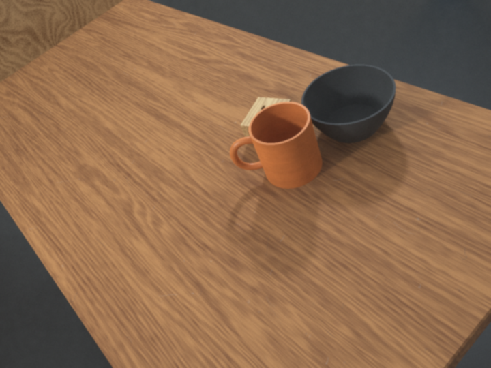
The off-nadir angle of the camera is 45 degrees.
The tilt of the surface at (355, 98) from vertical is 31 degrees.
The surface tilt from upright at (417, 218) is 90 degrees.
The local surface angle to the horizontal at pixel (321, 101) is 64 degrees.
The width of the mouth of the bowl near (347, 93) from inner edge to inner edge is 12 cm.
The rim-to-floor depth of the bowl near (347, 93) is 5 cm.
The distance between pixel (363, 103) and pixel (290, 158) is 18 cm.
